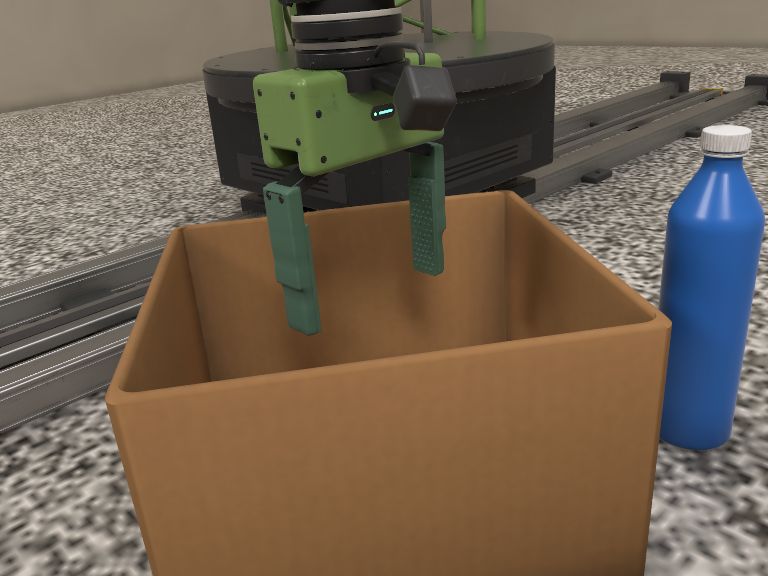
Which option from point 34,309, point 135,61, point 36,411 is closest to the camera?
point 36,411

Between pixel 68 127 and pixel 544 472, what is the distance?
7.089 feet

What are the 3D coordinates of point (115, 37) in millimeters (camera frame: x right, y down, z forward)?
(-1074, -1002, 2770)

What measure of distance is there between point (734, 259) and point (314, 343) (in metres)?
0.332

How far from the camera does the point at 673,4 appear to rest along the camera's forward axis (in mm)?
2974

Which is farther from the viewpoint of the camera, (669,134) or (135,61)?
(135,61)

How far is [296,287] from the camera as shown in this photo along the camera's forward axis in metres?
0.407

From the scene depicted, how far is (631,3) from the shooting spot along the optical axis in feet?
10.167

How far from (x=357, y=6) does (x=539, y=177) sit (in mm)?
799

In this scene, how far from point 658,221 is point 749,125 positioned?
2.354ft

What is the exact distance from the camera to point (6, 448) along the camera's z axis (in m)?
0.597

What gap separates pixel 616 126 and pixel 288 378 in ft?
4.427

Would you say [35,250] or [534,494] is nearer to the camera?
[534,494]

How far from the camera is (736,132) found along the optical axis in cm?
45.0

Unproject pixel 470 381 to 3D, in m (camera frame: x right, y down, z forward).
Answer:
(0.042, 0.046, 0.339)

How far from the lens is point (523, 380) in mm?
343

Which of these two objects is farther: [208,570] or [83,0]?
[83,0]

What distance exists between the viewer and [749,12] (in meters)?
2.778

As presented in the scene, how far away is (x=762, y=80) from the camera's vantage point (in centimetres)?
175.2

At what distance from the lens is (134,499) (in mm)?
339

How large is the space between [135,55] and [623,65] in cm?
193.6

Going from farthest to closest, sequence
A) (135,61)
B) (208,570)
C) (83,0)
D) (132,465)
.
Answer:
(135,61) > (83,0) > (208,570) > (132,465)

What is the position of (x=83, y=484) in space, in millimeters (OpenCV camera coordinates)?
(-237, 155, 545)
